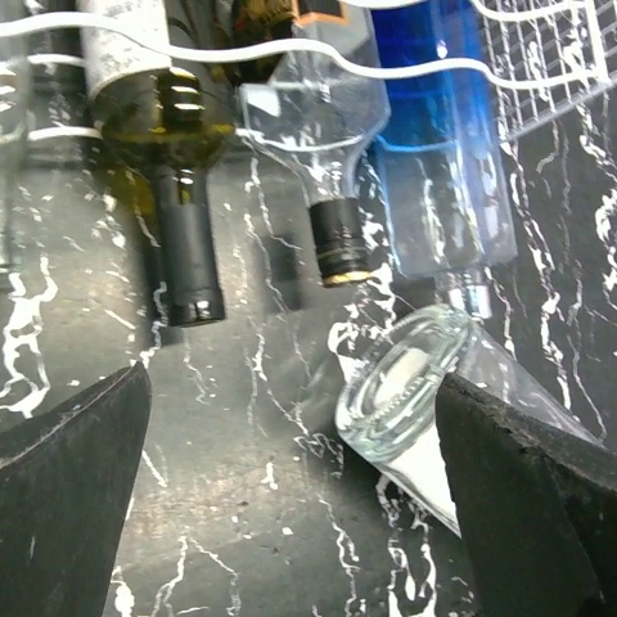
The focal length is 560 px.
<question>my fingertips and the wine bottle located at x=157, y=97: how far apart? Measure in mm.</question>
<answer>176</answer>
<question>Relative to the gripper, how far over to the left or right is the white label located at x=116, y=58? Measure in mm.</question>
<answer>80 to the left</answer>
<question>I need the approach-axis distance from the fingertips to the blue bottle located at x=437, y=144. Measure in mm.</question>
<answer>208</answer>
